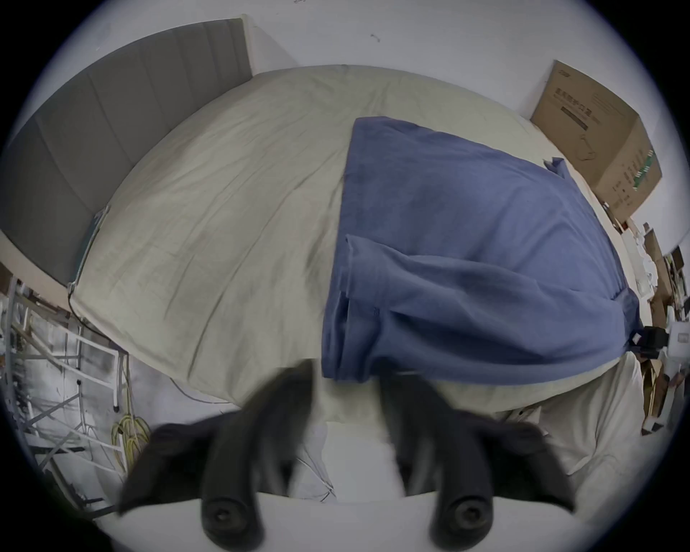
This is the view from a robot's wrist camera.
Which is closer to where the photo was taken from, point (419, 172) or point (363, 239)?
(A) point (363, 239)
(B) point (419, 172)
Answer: (A) point (363, 239)
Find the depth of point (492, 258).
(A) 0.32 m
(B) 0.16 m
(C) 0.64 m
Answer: (B) 0.16 m
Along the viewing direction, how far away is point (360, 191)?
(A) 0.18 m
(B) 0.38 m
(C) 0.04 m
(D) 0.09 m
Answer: (A) 0.18 m
